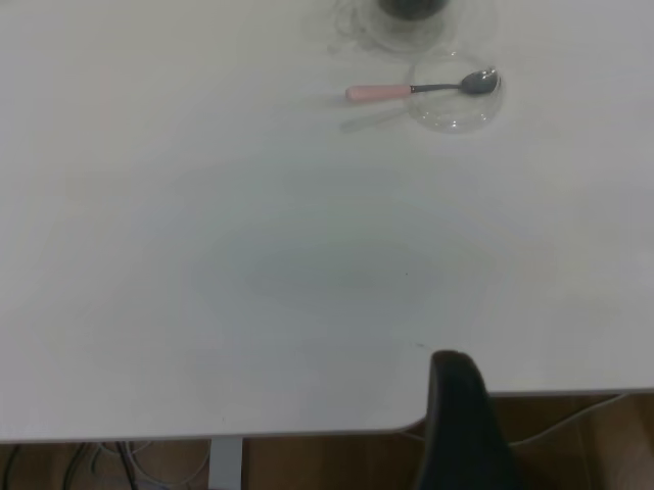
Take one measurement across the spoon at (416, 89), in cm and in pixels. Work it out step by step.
True size ≈ 13.4 cm
Opposite edges: (349, 99), (498, 79)
Size in pixels = √((498 − 349)² + (99 − 79)²) = 150 px
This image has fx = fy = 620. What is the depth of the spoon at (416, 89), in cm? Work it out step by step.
Distance from the camera = focal length × true size ÷ size in pixels = 620 × 13.4 ÷ 150 = 55.4 cm
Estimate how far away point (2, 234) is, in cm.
52.5
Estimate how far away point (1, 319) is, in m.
0.495
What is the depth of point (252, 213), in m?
0.525
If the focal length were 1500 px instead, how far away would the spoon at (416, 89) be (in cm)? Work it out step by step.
Distance from the camera = focal length × true size ÷ size in pixels = 1500 × 13.4 ÷ 150 = 134.0 cm
